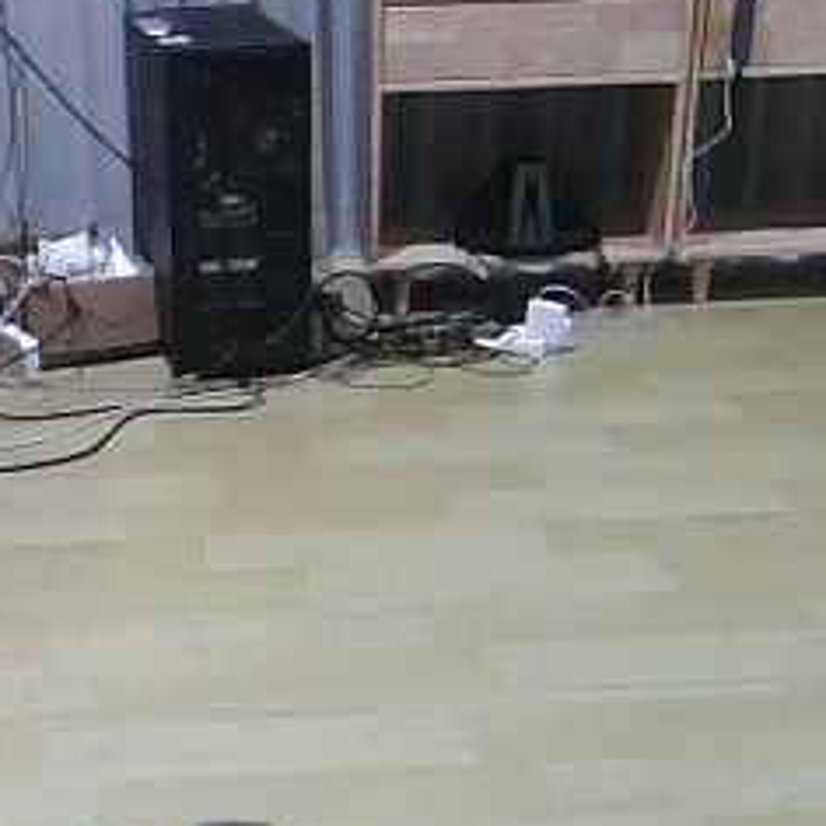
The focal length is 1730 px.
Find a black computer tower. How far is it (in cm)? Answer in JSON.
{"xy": [222, 75], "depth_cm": 286.5}
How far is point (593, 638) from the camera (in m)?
2.143
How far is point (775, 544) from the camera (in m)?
2.381
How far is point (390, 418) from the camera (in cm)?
288.1
